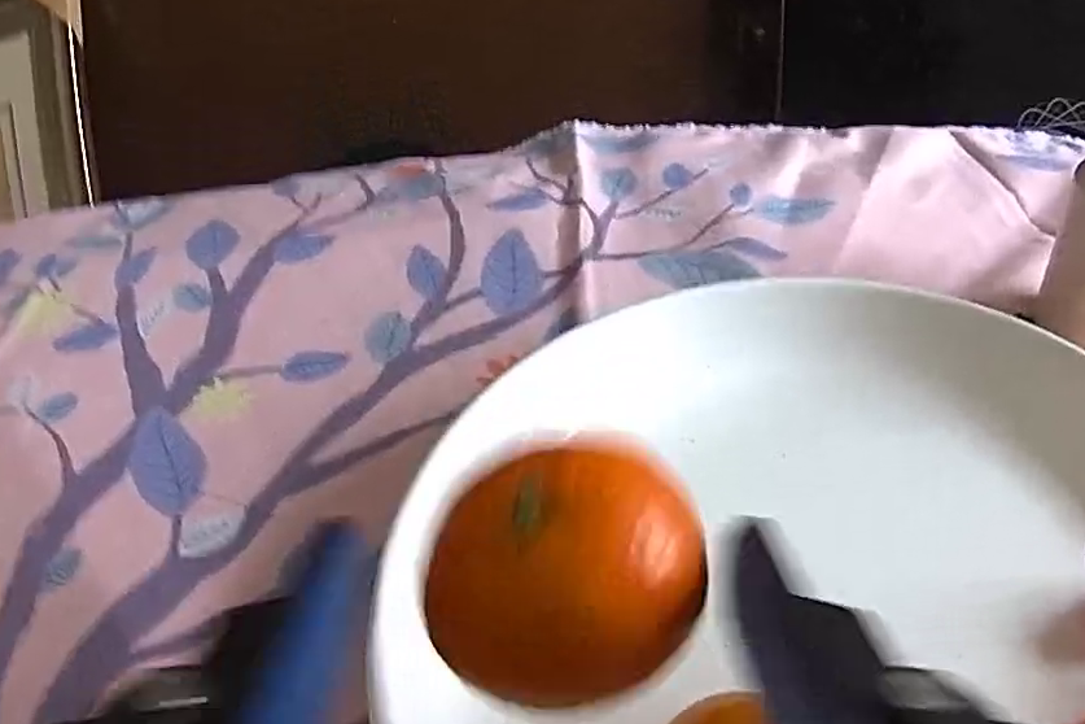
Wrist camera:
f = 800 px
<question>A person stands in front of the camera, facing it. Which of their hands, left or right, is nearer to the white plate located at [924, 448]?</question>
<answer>left</answer>
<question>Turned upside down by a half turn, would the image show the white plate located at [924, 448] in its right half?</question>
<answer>no</answer>
